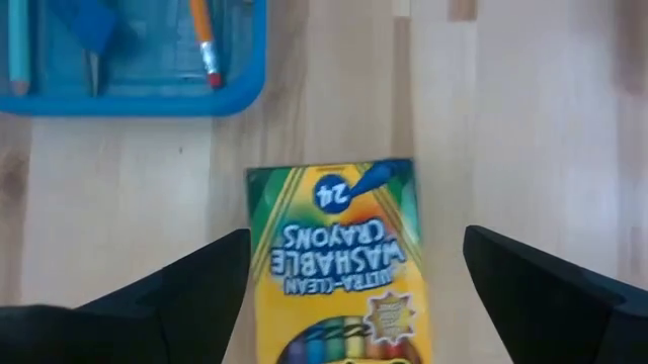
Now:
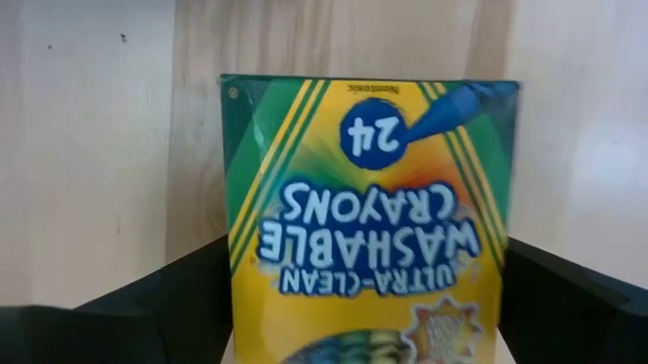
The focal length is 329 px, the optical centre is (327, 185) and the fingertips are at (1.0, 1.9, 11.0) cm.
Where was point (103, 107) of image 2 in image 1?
[167, 190]
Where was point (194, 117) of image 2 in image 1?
[224, 194]
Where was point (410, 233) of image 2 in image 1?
[360, 250]
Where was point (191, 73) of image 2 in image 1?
[221, 167]
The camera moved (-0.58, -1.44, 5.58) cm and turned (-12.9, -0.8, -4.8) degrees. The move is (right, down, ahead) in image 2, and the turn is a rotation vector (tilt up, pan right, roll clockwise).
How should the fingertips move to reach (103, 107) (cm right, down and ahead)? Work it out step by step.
Match in image 1: (167, 190)
Lens distortion: small
With the camera's turn undone = (167, 190) rotated by (12.9, 0.8, 4.8) degrees = (172, 102)
Disparity in x = 172 − 103 = 69 px
Pixels from centre = 172 − 327 = -155 px
Depth = (focal length × move right − pixels from centre × move ahead) ÷ disparity = (329 × (-0.58) − (-155) × 5.58) ÷ 69 = (-190.82 − (-864.9)) ÷ 69 = 674.08 ÷ 69 = 9.8 cm
Right of the camera = (x − centre x) × depth ÷ focal length = (103 − 327) × 9.8 ÷ 329 = -6.7 cm
Down from the camera = (y − centre y) × depth ÷ focal length = (107 − 185) × 9.8 ÷ 329 = -2.3 cm
Offset = (right, down, depth) − fingertips = (-6.7, -2.3, 9.8) − (1.0, 1.9, 11.0) = (-7.7, -4.2, -1.2) cm
Between the fingers? no
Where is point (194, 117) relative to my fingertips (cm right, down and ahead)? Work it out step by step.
Match in image 1: (224, 194)
Lens distortion: small
With the camera's turn undone = (224, 194) rotated by (12.9, 0.8, 4.8) degrees = (230, 111)
Disparity in x = 230 − 194 = 36 px
Pixels from centre = 230 − 327 = -97 px
Depth = (focal length × move right − pixels from centre × move ahead) ÷ disparity = (329 × (-0.58) − (-97) × 5.58) ÷ 36 = (-190.82 − (-541.26)) ÷ 36 = 350.44 ÷ 36 = 9.7 cm
Right of the camera = (x − centre x) × depth ÷ focal length = (194 − 327) × 9.7 ÷ 329 = -3.9 cm
Down from the camera = (y − centre y) × depth ÷ focal length = (117 − 185) × 9.7 ÷ 329 = -2.0 cm
Offset = (right, down, depth) − fingertips = (-3.9, -2.0, 9.7) − (1.0, 1.9, 11.0) = (-4.9, -3.9, -1.3) cm
Between the fingers? no
